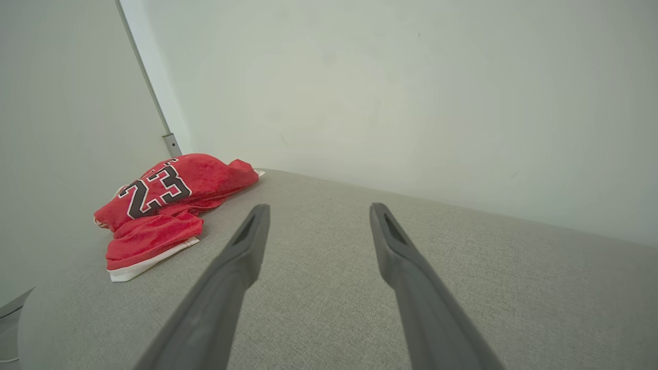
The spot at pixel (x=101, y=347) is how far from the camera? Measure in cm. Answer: 25.0 centimetres
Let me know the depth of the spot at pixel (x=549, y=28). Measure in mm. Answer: 337 millimetres
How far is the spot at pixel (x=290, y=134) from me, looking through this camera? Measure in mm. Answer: 726 millimetres
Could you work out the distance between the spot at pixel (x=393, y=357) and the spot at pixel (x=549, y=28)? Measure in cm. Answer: 46.1 centimetres
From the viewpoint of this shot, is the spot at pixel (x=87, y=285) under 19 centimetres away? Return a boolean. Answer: False
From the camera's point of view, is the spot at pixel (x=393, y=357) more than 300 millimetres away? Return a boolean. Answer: False
